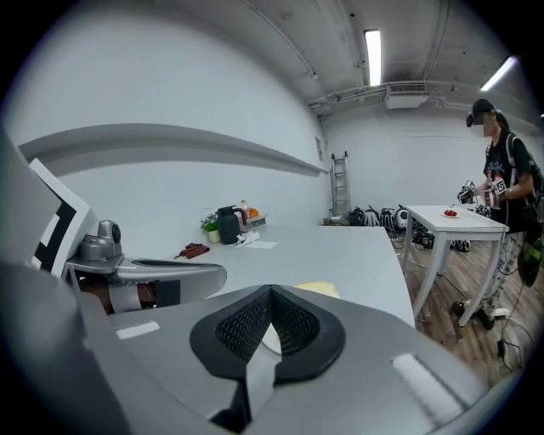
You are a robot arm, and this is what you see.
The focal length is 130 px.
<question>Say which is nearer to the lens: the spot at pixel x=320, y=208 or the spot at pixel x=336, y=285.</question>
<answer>The spot at pixel x=336, y=285.</answer>
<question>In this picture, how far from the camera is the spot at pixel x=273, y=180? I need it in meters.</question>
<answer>1.41 meters.</answer>
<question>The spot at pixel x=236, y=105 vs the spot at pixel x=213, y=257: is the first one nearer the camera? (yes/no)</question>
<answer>No.</answer>
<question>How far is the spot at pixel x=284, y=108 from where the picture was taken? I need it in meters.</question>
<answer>1.45 meters.</answer>
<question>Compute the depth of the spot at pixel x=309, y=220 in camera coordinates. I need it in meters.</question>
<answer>2.15 meters.</answer>
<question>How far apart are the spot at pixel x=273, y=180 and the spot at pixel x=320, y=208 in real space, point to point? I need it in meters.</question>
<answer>1.61 meters.</answer>
